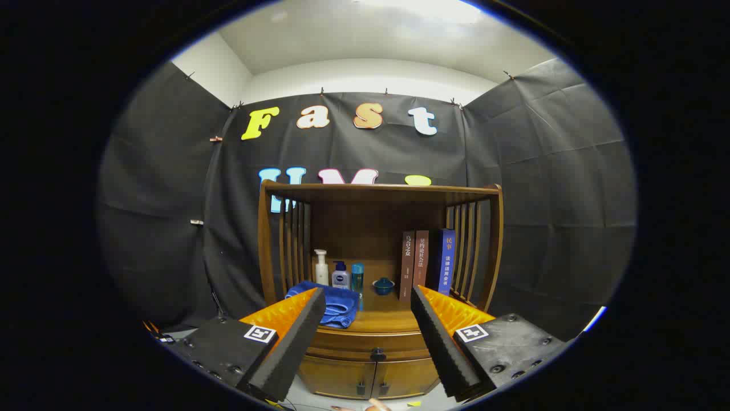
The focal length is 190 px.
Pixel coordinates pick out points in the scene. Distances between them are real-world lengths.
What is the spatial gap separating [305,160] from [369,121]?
56.0 centimetres

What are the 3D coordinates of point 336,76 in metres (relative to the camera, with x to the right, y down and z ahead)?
(-0.306, -1.486, 1.279)

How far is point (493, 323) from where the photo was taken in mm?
60

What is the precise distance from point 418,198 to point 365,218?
269 mm

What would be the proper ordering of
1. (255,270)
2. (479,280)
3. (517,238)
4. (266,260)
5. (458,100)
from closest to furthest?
1. (266,260)
2. (517,238)
3. (479,280)
4. (255,270)
5. (458,100)

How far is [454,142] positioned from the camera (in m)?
1.213

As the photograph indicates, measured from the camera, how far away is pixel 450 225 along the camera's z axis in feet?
2.223

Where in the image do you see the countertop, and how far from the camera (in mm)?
[379, 320], 408 mm

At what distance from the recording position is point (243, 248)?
39.16 inches

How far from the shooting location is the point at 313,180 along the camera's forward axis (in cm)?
109.8

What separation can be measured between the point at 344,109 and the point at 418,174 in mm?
799

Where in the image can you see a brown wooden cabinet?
[370,377]

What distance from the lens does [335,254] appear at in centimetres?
70.4

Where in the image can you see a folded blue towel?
(333, 306)

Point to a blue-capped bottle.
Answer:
(341,275)

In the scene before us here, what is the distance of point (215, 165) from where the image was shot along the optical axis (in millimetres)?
977

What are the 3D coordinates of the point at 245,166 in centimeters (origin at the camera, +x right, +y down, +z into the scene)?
(-84.9, -36.9, 104.3)

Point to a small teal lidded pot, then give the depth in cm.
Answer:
(383,285), 57.7 cm

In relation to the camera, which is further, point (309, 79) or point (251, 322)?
point (309, 79)

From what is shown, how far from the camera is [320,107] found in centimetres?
118.0

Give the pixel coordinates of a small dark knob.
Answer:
(376, 355)

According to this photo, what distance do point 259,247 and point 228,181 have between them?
103.3 cm
